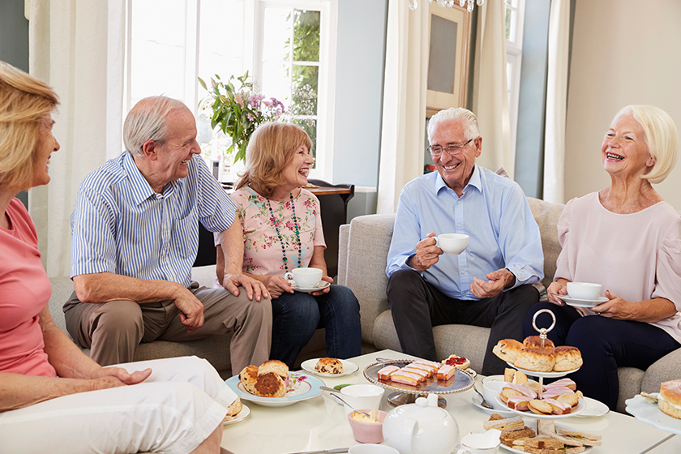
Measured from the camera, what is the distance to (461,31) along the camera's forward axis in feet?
15.3

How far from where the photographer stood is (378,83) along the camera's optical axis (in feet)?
13.3

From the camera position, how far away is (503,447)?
117cm

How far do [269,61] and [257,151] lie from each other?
231cm

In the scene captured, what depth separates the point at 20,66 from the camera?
2.37 meters

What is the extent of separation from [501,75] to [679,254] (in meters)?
3.39

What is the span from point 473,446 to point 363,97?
3317mm

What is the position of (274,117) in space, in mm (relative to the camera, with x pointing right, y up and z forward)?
(-384, 638, 3338)

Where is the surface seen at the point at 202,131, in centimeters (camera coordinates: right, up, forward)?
(-95, 65, 393)

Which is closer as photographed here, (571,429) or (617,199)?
(571,429)

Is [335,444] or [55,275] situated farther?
[55,275]

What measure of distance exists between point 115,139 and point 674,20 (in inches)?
197

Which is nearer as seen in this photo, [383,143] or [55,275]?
[55,275]

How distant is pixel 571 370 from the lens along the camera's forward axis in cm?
114

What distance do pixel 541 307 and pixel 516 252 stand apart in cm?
31

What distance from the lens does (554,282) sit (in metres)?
2.01

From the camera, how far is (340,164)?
425cm

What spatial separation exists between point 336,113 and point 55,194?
7.50 ft

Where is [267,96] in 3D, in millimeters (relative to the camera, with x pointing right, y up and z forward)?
(-542, 978, 4289)

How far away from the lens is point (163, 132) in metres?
1.71

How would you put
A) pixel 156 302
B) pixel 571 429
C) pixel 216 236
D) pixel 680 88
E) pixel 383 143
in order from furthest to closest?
pixel 680 88 → pixel 383 143 → pixel 216 236 → pixel 156 302 → pixel 571 429

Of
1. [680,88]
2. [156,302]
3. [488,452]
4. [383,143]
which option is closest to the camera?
[488,452]

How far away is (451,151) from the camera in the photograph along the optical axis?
2.31 m
